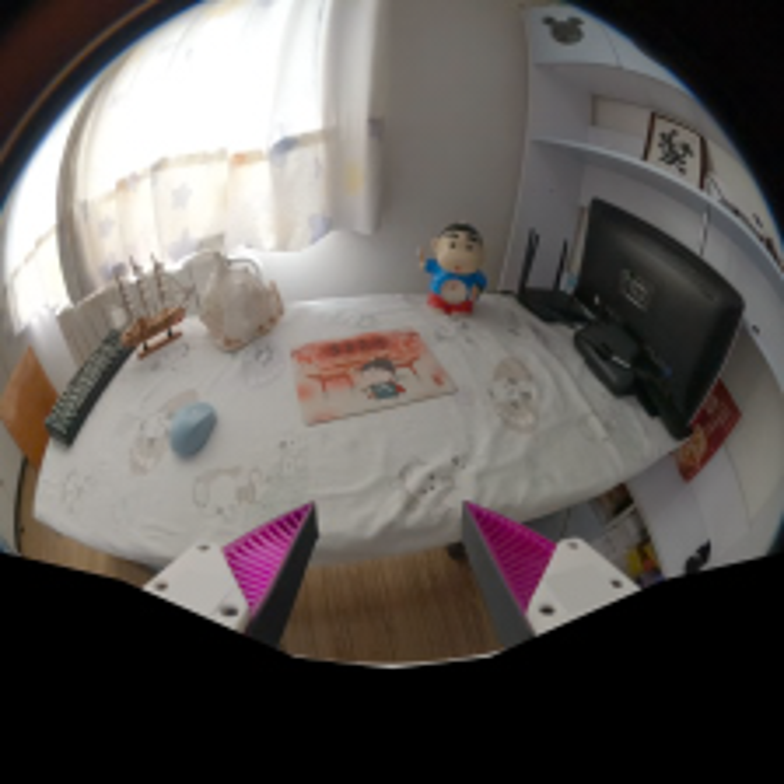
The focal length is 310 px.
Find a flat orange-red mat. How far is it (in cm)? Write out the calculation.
Location: (362, 372)
Edge pixels: (295, 388), (431, 356)
Size in the image = √((431 - 295)² + (388 - 356)²) = 140 px
Real size ≈ 26.1 cm
Distance from the camera = focal length × real size / size in the image = 310 × 26.1 / 140 = 57.8 cm
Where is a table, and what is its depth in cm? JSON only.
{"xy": [351, 474], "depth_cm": 39.5}
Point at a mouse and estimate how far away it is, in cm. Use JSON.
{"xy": [194, 432], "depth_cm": 37.7}
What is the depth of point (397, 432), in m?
0.453
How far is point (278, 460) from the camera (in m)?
0.397
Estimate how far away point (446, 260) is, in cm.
61.5
